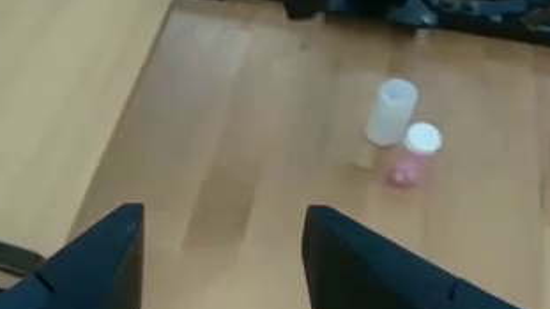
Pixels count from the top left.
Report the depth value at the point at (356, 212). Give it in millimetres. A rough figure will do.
509
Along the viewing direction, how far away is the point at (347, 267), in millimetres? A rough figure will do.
86
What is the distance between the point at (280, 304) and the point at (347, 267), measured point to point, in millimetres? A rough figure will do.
387
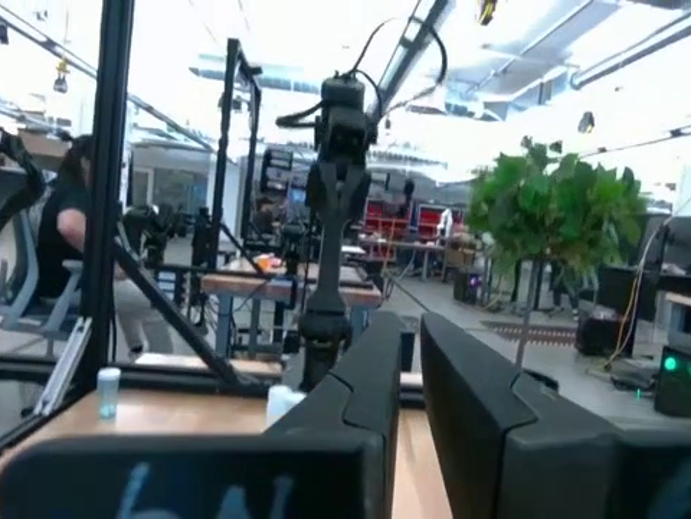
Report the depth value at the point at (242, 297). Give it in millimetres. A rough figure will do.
2114
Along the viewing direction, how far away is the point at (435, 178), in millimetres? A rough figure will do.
5554
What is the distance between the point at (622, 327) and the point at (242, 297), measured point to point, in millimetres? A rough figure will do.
3859
